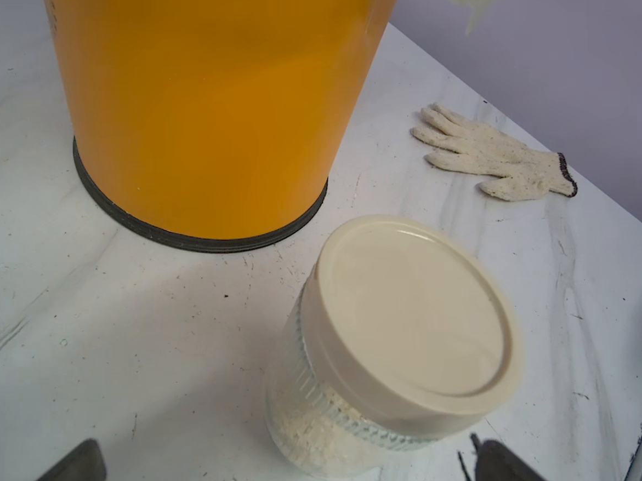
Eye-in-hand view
Query: How far sideways must you move the gripper to be aligned with the orange bin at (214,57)? Use a full sentence.
Result: Centering the tool tip on the orange bin calls for a sideways translation of 4.1 cm left.
Query: gripper pushed 8 cm where it points... still short of the orange bin? True or false?
Result: true
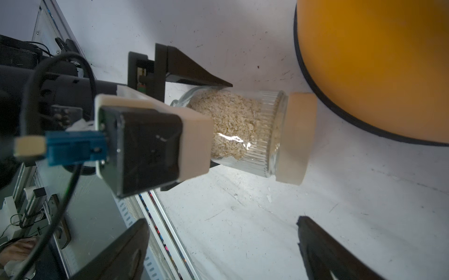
Query: How far sideways must you move the gripper to be aligned with the jar? Use a full sentence.
Result: Centering the tool tip on the jar calls for a sideways translation of 2.1 cm right.
Query: gripper pushed 9 cm where it points... still short of the jar? True or false?
Result: false
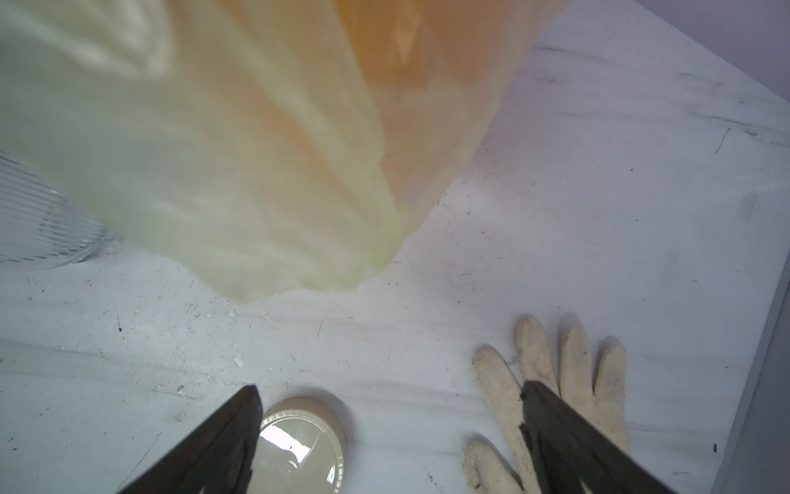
Query: How far sideways must you move the gripper to be aligned with the glove? Use a full sentence.
Result: Centering the tool tip on the glove calls for a sideways translation of 17.7 cm right.
Query: gripper pushed 4 cm where it points... still short of the beige lid? True or false?
Result: true
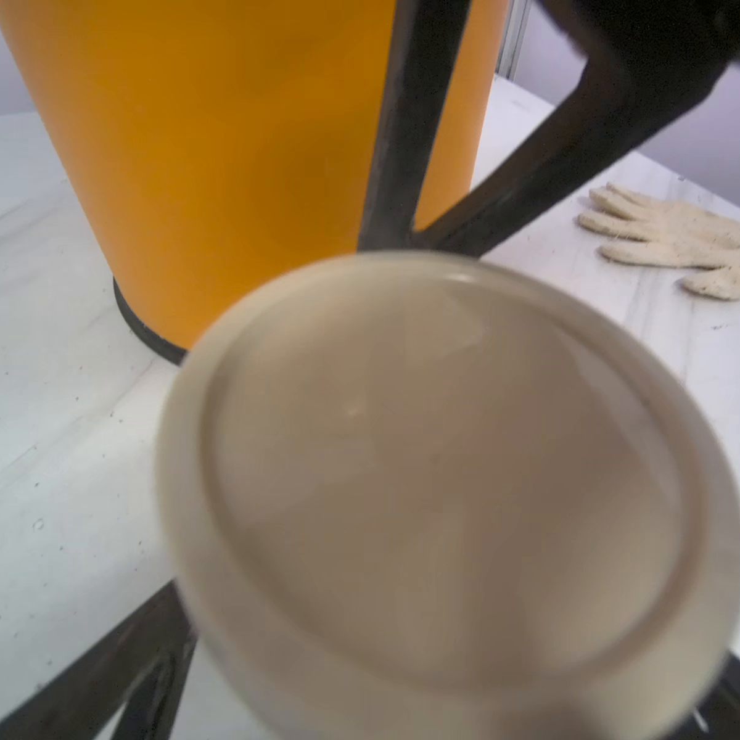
Query: How far sideways must you move the gripper to be aligned with the orange bin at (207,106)? Use a full sentence.
Result: Centering the tool tip on the orange bin calls for a sideways translation of 6.9 cm left.
Query: gripper pushed 4 cm where it points... still short of the orange bin? True or false?
Result: true
